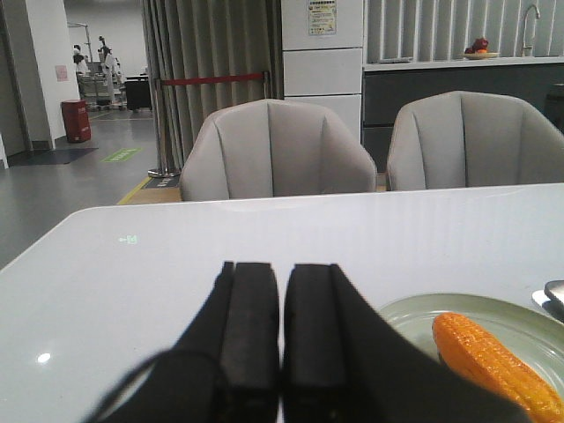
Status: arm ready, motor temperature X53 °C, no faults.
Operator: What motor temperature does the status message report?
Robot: The motor temperature is reported as X53 °C.
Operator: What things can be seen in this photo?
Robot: There is a white table, a pale plate with an orange object on it, light-coloured chairs, a curtain, cabinets, a counter with a tap, and black gripper fingers.
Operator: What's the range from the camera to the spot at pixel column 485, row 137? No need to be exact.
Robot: 119 centimetres
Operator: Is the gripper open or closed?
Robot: Closed or nearly closed.
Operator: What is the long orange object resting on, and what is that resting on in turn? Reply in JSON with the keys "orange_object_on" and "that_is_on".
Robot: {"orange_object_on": "pale green plate", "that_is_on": "white table"}
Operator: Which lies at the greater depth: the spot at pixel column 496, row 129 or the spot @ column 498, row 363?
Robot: the spot at pixel column 496, row 129
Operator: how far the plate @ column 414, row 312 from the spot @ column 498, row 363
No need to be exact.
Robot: 12 centimetres
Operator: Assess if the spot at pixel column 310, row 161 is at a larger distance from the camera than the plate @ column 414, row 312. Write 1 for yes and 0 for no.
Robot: 1
